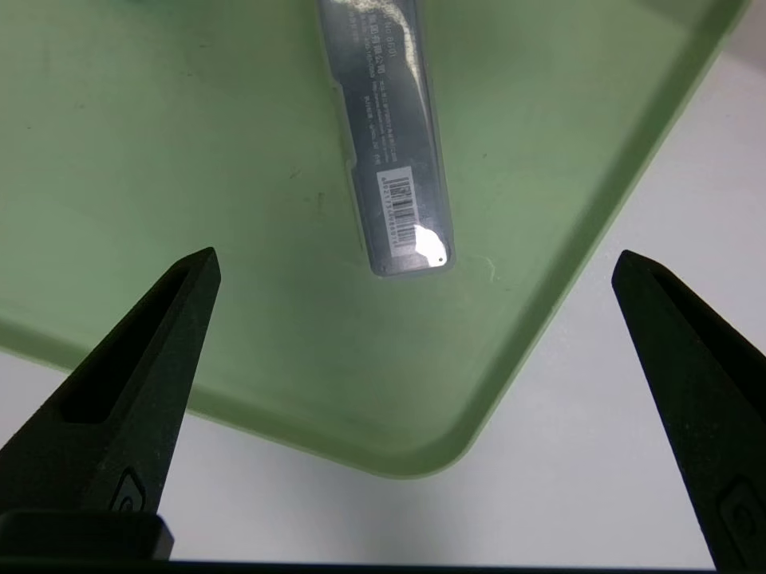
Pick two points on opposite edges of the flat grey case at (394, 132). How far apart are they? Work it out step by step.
True size ≈ 3.1 cm
Edges: (349, 140), (435, 126)
Size in the image = √((435 - 349)² + (140 - 126)²) = 87 px
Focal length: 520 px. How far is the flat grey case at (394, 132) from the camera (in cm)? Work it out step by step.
Distance = focal length × true size / size in the image = 520 × 3.1 / 87 = 18.5 cm
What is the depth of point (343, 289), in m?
0.227
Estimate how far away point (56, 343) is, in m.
0.235
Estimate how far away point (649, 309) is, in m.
0.102
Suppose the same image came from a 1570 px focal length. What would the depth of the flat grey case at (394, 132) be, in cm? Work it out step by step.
Distance = focal length × true size / size in the image = 1570 × 3.1 / 87 = 55.9 cm
